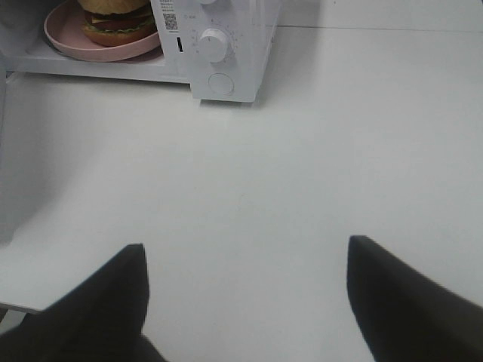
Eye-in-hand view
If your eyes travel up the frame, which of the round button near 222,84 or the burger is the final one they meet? the burger
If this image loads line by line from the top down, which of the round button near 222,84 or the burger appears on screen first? the burger
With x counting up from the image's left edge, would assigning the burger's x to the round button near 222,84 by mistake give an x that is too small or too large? too small
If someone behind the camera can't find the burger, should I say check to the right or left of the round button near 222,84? left
